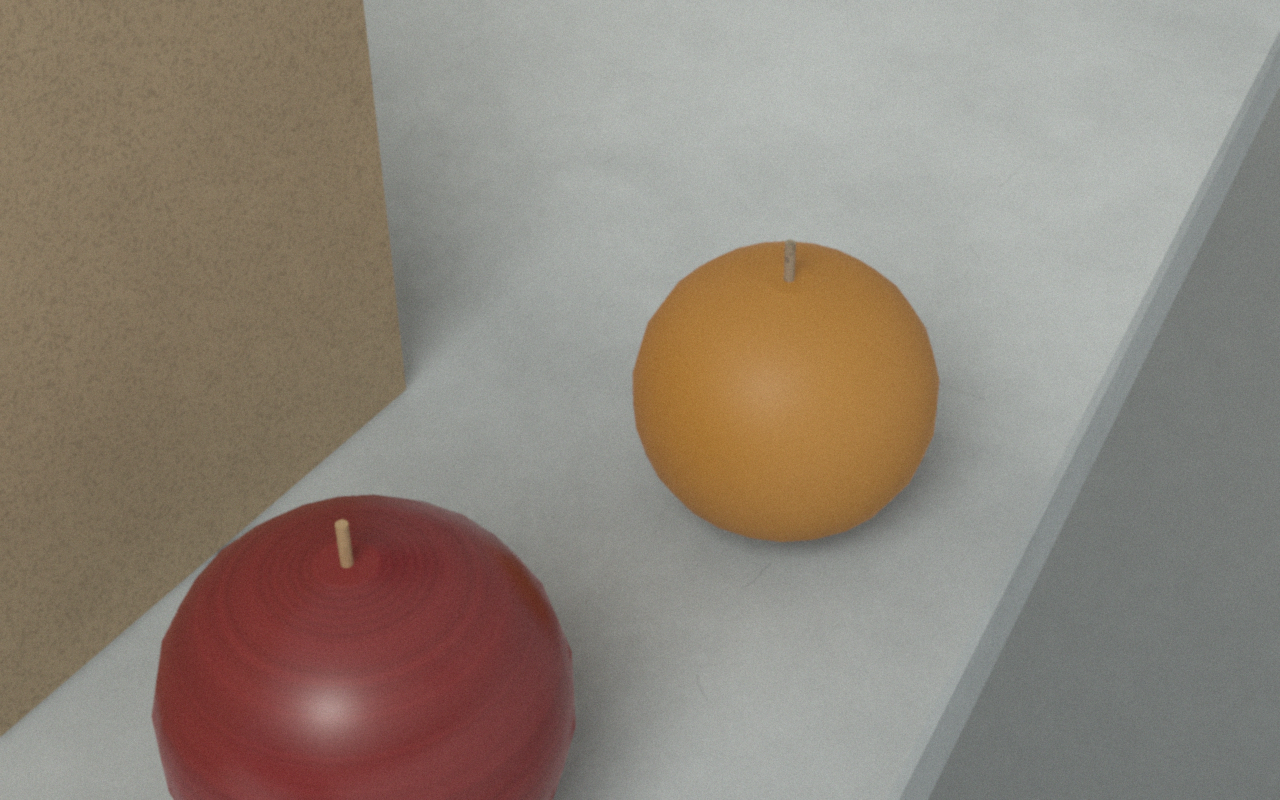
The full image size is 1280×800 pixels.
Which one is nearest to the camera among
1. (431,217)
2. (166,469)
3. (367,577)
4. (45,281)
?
(367,577)

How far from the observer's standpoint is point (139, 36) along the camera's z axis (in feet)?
1.427

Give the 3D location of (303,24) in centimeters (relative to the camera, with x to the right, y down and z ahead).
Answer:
(-7.4, -8.3, 47.7)

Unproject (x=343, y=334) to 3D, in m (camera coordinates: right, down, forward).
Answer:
(-0.073, -0.016, 0.534)

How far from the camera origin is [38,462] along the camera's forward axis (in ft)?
1.495

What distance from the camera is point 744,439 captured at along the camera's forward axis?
48.1cm

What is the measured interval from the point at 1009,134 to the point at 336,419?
23.6cm

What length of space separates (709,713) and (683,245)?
0.176m

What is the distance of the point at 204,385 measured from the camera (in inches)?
19.45

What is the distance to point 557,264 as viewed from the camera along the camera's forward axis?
60.9 centimetres

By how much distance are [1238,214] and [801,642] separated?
1.848m

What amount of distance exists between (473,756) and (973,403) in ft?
0.687

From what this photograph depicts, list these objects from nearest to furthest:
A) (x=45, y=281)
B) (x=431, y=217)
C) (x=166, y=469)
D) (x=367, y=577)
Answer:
1. (x=367, y=577)
2. (x=45, y=281)
3. (x=166, y=469)
4. (x=431, y=217)

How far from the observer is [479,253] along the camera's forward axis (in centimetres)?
61.4

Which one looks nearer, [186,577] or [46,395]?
[46,395]

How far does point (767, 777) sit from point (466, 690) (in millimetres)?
94

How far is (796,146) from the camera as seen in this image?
0.653m

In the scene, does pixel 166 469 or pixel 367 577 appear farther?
pixel 166 469

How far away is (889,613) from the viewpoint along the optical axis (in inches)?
19.83

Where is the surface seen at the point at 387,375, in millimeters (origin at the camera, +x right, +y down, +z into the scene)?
(-65, -6, 557)

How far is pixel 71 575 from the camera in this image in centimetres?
47.8

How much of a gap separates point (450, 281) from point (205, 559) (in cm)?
12.2
